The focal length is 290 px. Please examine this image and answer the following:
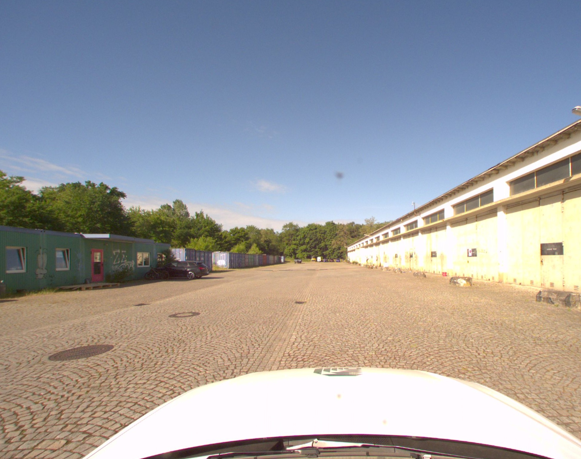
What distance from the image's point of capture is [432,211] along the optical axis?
21596 millimetres

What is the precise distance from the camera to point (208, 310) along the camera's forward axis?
355 inches

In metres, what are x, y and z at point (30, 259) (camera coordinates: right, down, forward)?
(-12.09, 1.54, 15.78)

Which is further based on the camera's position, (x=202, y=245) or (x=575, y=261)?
(x=202, y=245)

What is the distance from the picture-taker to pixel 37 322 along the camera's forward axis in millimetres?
8547

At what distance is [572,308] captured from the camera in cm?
611

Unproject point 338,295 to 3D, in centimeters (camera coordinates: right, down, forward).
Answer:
(204, 268, 1156)

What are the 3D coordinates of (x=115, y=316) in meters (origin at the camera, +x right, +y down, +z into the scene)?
(-4.70, 2.41, 8.62)

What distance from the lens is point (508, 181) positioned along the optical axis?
12.5 m

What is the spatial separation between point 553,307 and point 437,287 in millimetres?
5810

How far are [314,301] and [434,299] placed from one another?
4231mm

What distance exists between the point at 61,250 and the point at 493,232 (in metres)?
23.1

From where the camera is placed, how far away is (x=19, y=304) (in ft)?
38.4

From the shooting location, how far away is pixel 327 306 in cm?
930

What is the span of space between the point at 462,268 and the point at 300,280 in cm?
1076

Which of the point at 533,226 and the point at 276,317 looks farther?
the point at 533,226

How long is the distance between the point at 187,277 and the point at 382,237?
28.5m

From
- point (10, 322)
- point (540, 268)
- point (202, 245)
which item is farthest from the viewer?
point (202, 245)

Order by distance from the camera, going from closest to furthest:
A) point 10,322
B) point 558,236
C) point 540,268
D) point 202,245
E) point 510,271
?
point 10,322 → point 558,236 → point 540,268 → point 510,271 → point 202,245

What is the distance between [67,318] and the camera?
9.05m

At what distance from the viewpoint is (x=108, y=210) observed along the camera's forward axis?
5184 cm

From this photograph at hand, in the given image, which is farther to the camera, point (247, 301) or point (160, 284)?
point (160, 284)

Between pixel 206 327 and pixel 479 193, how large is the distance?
15.6m
